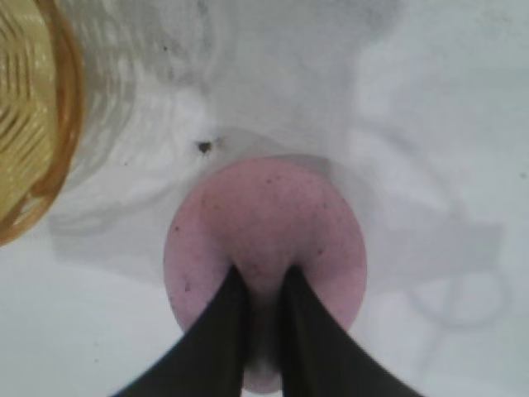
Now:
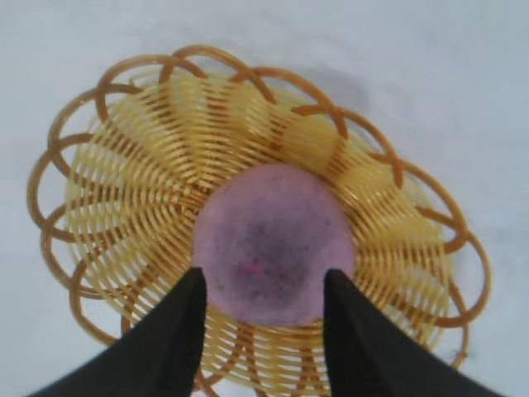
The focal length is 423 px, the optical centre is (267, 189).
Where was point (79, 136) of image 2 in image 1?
out of view
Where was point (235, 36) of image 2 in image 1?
out of view
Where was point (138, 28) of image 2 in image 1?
out of view
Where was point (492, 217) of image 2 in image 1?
out of view
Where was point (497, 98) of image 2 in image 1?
out of view
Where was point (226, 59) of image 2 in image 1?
out of view
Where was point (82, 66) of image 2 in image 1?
out of view
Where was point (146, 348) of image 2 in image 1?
on the gripper
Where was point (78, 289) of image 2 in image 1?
out of view
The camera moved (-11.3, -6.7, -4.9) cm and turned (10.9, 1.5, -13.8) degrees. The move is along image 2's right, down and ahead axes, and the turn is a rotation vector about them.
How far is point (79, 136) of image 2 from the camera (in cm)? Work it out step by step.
Same point in image 1: out of view, so can't triangulate
Estimated depth: about 16.9 cm
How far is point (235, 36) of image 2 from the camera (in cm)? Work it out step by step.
Same point in image 1: out of view, so can't triangulate
Estimated depth: about 18.6 cm
